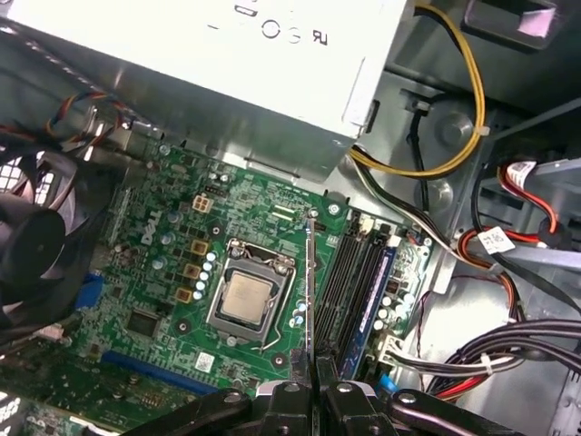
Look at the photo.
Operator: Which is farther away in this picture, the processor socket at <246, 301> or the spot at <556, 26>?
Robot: processor socket at <246, 301>
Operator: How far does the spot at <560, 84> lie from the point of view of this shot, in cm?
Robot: 21.0
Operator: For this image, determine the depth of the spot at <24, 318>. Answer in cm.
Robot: 18.0
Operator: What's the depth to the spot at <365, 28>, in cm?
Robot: 12.3
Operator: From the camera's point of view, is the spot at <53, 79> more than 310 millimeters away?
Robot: no
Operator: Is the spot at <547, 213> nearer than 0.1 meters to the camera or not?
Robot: no
